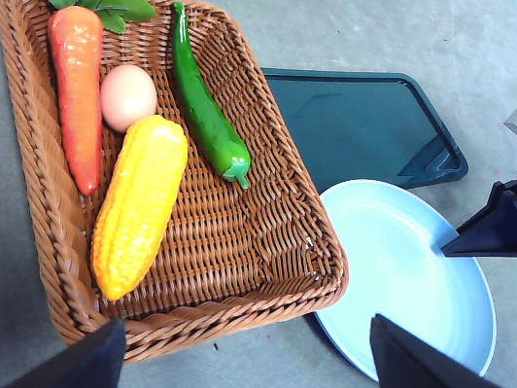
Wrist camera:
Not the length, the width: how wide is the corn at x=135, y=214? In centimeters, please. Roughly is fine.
roughly 4 cm
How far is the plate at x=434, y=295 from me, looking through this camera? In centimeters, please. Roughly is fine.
roughly 42 cm
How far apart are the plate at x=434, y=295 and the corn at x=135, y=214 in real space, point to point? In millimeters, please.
roughly 297 mm
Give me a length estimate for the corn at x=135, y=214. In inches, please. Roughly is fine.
roughly 5 in
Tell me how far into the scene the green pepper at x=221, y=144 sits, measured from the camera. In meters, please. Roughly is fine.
roughly 0.36 m
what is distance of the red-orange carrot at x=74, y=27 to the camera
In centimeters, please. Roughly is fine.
roughly 32 cm
